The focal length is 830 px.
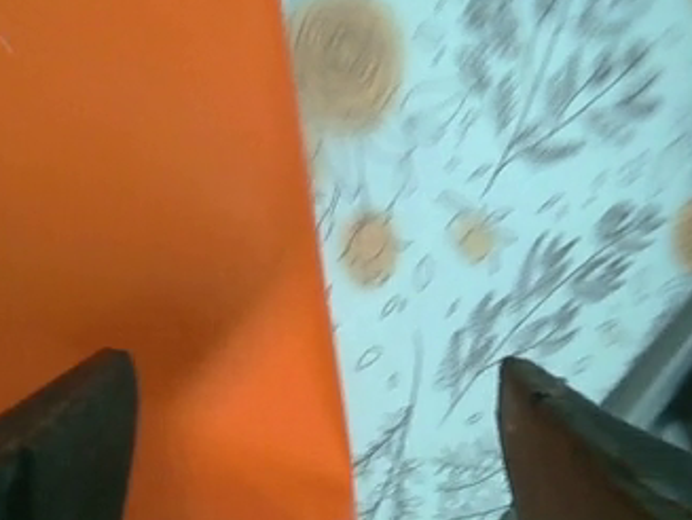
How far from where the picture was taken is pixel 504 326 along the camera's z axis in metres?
0.269

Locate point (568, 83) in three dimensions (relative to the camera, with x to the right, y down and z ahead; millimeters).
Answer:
(74, -59, 279)

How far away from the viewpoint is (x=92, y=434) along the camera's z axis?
11.8cm

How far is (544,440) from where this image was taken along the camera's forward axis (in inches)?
4.56

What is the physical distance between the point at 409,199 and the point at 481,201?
0.027 metres

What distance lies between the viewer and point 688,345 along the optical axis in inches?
12.30

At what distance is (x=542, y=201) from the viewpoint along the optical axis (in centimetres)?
27.5

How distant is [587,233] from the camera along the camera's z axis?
0.936 feet

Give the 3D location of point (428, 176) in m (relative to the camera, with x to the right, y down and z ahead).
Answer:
(0.025, -0.025, 0.252)

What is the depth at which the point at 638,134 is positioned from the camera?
0.296m

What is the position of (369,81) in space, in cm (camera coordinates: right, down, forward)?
(0.7, -5.2, 24.1)

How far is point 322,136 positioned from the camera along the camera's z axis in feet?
0.768

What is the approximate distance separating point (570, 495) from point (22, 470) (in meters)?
0.066

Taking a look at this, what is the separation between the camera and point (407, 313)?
25.0 cm

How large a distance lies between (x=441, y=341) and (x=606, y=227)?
7.8 cm

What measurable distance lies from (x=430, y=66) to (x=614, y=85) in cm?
7.7

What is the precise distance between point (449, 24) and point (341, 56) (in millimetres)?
40

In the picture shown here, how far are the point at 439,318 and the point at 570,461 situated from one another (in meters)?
0.151
